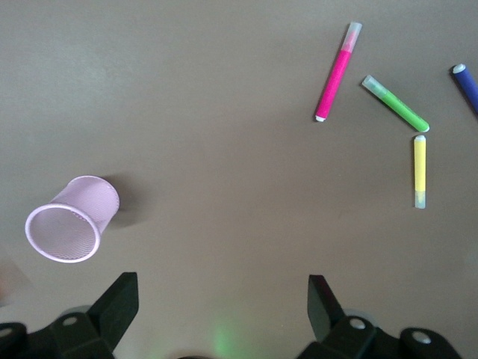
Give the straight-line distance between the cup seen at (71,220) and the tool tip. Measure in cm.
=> Around 38.0 centimeters
